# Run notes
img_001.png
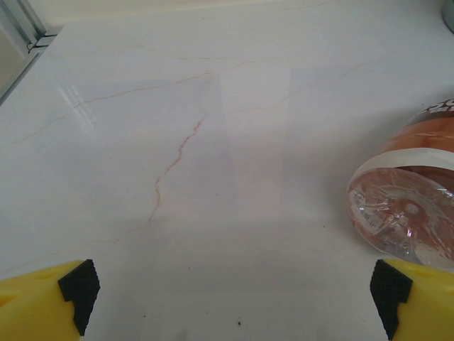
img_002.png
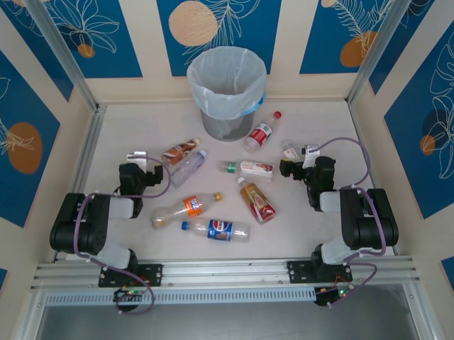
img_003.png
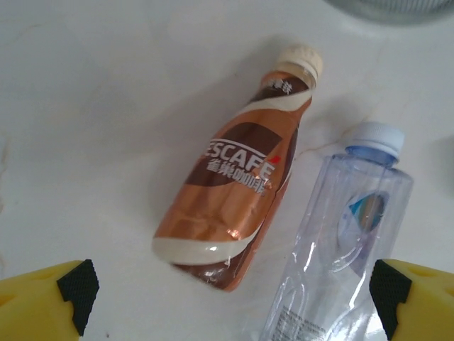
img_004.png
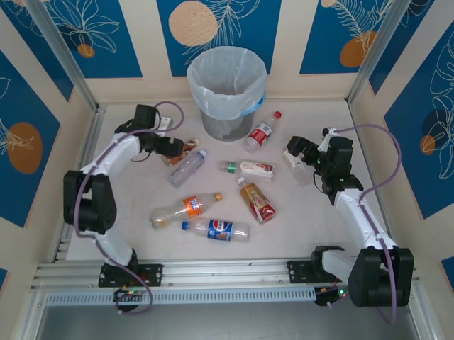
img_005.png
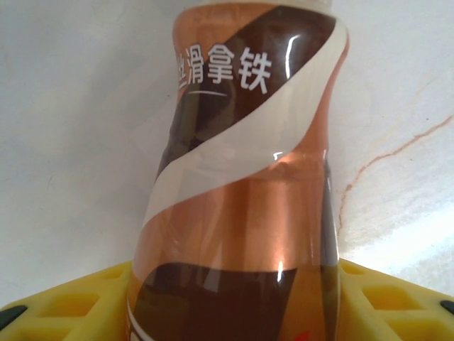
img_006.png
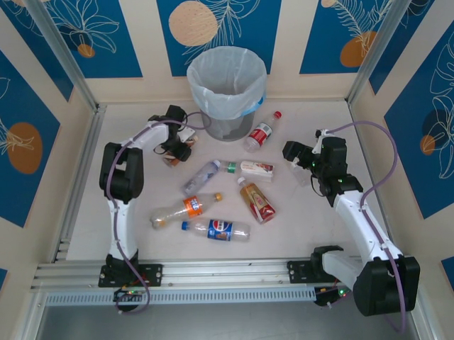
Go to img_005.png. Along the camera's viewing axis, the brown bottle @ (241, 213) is 6 cm out.
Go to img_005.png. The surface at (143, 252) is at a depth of 6 cm.
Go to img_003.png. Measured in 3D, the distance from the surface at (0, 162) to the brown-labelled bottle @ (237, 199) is 17 cm.
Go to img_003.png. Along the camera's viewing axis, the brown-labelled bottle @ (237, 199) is 15 cm out.
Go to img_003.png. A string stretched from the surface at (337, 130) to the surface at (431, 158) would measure 8 cm.
